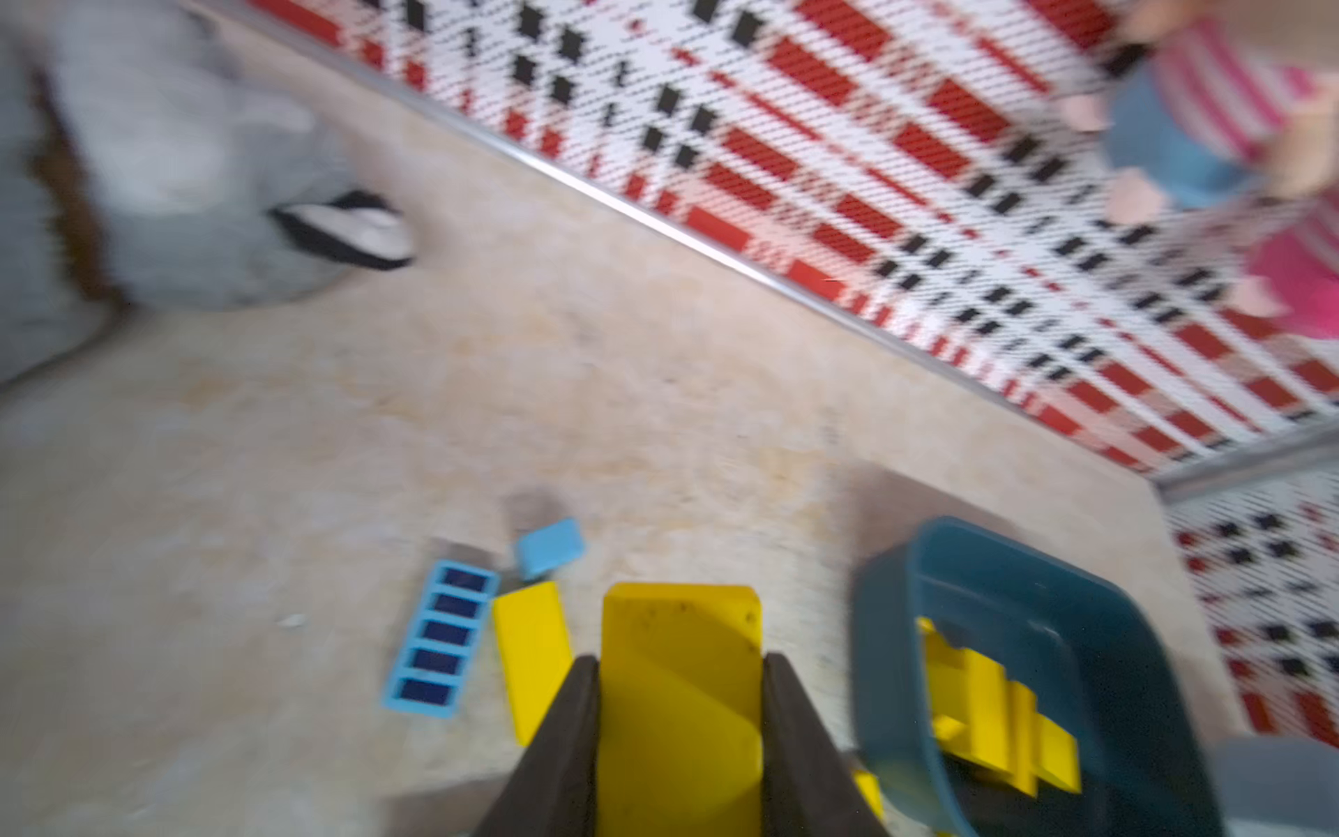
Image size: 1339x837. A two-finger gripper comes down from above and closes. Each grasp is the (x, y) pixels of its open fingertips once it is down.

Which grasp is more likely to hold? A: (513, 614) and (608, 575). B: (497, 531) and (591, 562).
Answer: B

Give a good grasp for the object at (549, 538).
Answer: [[530, 518], [557, 596]]

